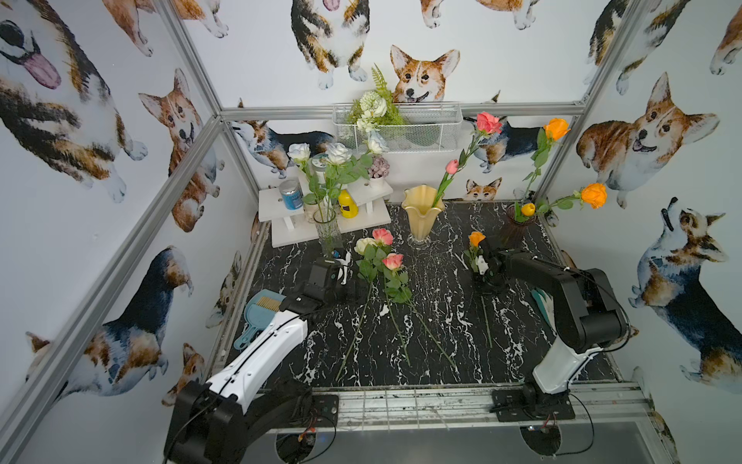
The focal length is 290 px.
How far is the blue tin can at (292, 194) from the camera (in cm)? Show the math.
Endpoints: (287, 179), (296, 210)
Physical size ≈ 11.0 cm
Apparent size = √((296 − 287)² + (210 − 179)²) = 32 px
Distance from the camera = focal length × physical size ÷ apparent size = 290 × 11.0 ÷ 32 = 99.7 cm
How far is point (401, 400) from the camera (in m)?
0.78
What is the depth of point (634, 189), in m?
0.80
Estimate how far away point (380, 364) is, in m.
0.83
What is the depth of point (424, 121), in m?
0.96
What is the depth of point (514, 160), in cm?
112.7
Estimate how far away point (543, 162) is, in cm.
87.6
